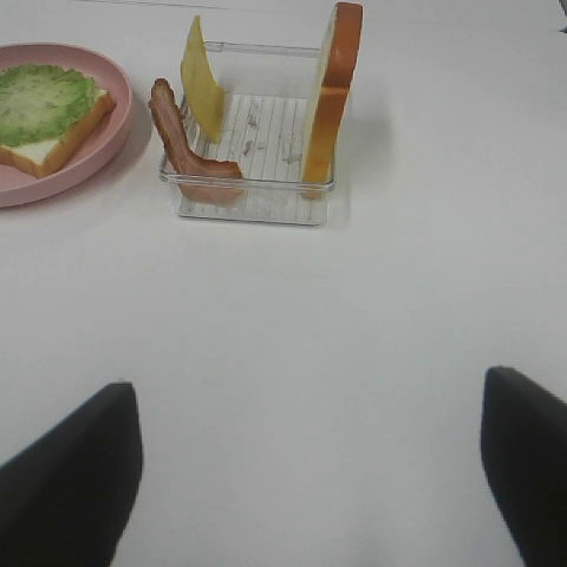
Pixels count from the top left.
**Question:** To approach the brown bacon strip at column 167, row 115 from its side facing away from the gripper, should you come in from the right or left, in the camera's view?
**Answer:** left

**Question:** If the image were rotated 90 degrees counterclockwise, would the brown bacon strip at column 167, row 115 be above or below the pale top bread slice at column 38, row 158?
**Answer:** above

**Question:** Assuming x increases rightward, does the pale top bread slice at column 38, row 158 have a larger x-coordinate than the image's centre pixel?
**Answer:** no

